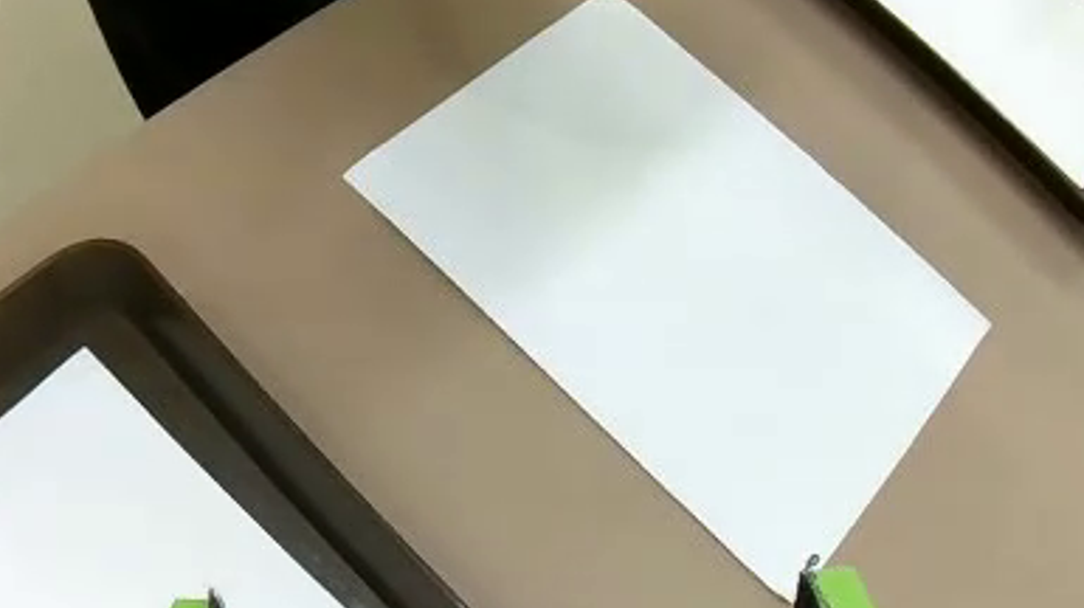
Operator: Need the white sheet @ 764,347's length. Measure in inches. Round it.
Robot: 12 inches
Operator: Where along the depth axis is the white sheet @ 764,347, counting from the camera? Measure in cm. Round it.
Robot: 49 centimetres
